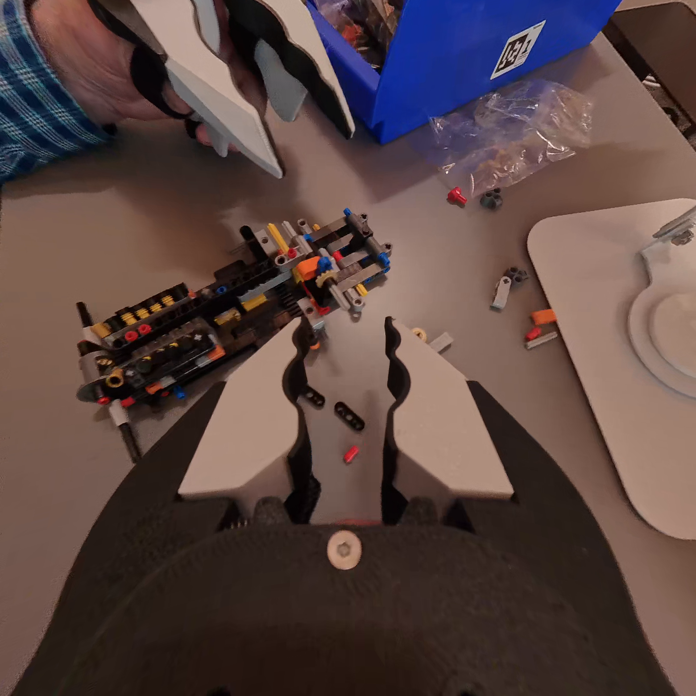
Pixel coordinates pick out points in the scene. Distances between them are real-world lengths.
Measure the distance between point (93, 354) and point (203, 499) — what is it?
16.2 centimetres

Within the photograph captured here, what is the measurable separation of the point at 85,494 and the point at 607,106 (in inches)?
20.33

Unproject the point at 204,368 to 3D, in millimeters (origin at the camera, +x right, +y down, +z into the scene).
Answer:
(-90, 13, 184)

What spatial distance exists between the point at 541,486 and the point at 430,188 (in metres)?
0.24

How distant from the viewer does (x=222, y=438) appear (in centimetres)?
7.3

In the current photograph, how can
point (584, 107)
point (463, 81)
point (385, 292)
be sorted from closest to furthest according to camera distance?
point (385, 292)
point (463, 81)
point (584, 107)

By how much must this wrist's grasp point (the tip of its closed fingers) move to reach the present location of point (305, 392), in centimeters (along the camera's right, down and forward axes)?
(-2.8, 4.4, 3.6)

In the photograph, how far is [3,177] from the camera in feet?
0.77

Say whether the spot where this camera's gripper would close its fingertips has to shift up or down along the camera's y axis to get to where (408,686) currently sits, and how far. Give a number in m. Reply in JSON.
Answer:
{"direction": "down", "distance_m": 0.058}

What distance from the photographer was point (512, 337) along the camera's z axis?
0.678 ft

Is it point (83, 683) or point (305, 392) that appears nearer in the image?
point (83, 683)

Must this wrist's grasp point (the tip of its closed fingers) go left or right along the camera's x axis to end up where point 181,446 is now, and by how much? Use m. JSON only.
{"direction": "left", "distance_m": 0.041}

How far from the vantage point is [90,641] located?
42 mm

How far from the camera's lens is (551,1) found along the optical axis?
219 mm

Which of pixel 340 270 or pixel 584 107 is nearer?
pixel 340 270

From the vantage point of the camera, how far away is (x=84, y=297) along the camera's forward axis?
20.9 cm

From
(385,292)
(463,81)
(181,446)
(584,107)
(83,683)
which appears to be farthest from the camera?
(584,107)

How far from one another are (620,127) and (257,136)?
1.088ft

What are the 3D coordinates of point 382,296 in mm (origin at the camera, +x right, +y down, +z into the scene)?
(25, -38, 214)

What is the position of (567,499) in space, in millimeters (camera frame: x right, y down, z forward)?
(46, 32, 61)

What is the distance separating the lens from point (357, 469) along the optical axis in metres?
0.18

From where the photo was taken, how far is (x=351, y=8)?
23.1cm

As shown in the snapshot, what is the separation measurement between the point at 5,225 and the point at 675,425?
49.7 centimetres

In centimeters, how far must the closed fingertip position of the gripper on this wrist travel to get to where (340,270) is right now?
6.7

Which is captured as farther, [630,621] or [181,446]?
[181,446]

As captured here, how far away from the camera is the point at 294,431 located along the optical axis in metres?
0.07
